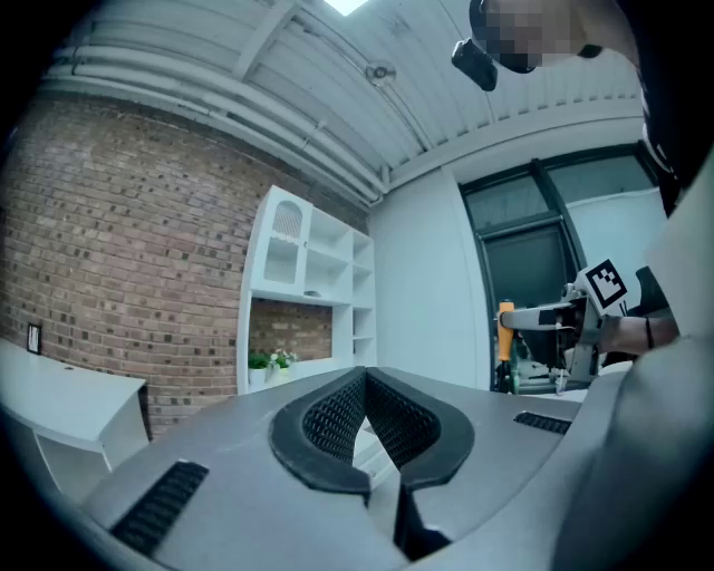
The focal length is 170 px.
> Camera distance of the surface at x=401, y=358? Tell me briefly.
That's 4.9 ft.
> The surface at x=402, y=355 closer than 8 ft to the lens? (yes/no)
Yes.
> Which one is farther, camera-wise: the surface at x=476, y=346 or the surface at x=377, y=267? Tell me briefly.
Farther: the surface at x=377, y=267
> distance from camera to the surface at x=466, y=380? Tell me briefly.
Depth: 3.6 ft.
